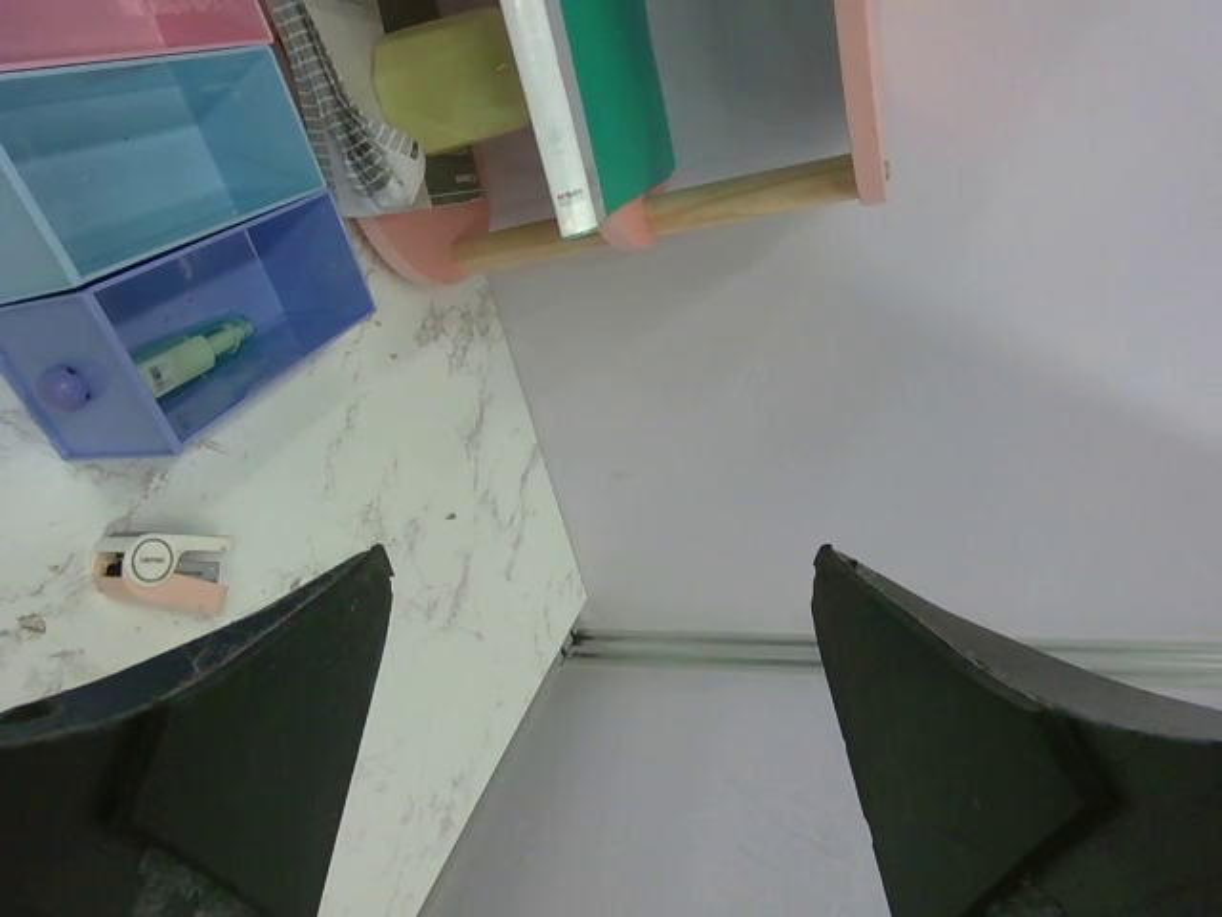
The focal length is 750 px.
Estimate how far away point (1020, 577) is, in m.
0.685
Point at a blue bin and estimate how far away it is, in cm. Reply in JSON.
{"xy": [134, 157], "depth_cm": 38.4}
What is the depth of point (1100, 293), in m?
0.557
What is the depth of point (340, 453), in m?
0.514
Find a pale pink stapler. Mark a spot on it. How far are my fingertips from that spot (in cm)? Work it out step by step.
Where the fingertips would meet: pixel (597, 564), depth ≈ 14.9 cm
Pale pink stapler: pixel (167, 572), depth ≈ 36.2 cm
Forward = object depth - fingertip depth = 36.2 - 14.9 = 21.3 cm
Right of the fingertips ≈ -21.3 cm
Down from the fingertips ≈ 3.4 cm
Distance = sqrt(forward^2 + right^2 + down^2) = sqrt(21.3^2 + (-21.3)^2 + 3.4^2) = 30.3 cm
